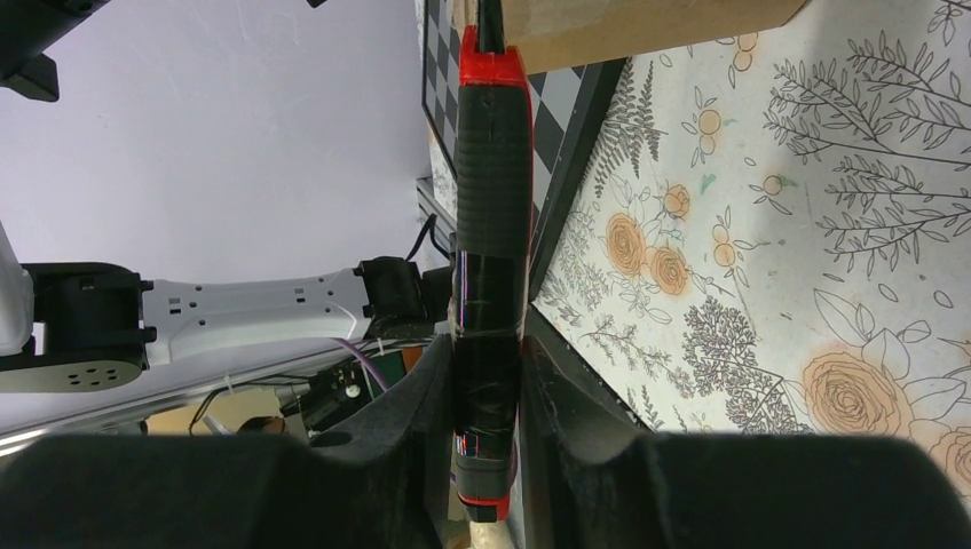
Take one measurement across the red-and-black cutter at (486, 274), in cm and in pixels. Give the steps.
Physical size ≈ 1.8 cm
Edge pixels: (452, 273), (528, 276)
Size in pixels = sqrt((528 - 452)^2 + (276 - 273)^2) = 76 px
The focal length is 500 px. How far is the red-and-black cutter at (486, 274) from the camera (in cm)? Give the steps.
Distance from the camera = focal length * physical size / size in pixels = 500 * 1.8 / 76 = 11.8 cm
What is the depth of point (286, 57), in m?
0.68
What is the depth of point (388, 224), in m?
0.85
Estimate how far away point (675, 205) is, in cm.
25.6
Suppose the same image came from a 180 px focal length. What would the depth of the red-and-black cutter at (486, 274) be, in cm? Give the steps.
Distance from the camera = focal length * physical size / size in pixels = 180 * 1.8 / 76 = 4.3 cm
